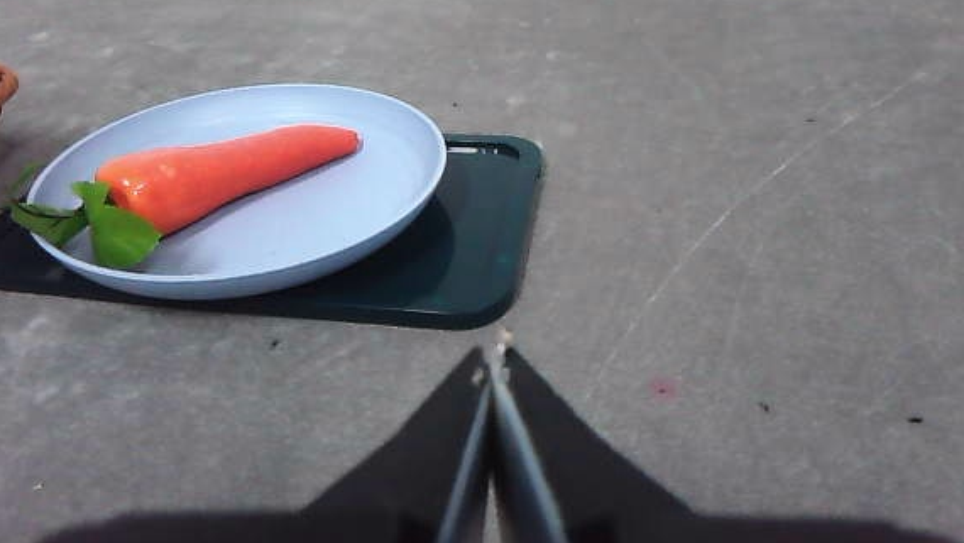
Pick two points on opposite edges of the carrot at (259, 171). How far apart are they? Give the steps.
Physical span ≈ 13.2 cm
Opposite edges: (111, 201), (350, 153)
Span in the image = √((350 − 111)² + (201 − 153)²) = 244 px
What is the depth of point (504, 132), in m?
0.48
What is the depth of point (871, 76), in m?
0.53
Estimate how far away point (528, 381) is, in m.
0.11
